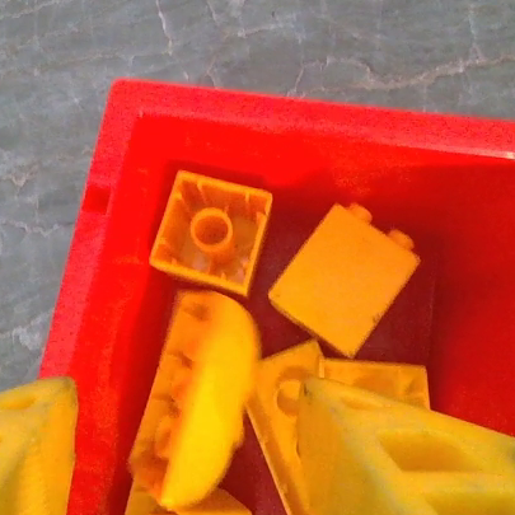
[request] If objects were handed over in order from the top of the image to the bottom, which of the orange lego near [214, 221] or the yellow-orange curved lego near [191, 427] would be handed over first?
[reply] the orange lego
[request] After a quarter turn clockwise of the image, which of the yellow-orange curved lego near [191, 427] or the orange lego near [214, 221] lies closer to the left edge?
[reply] the yellow-orange curved lego
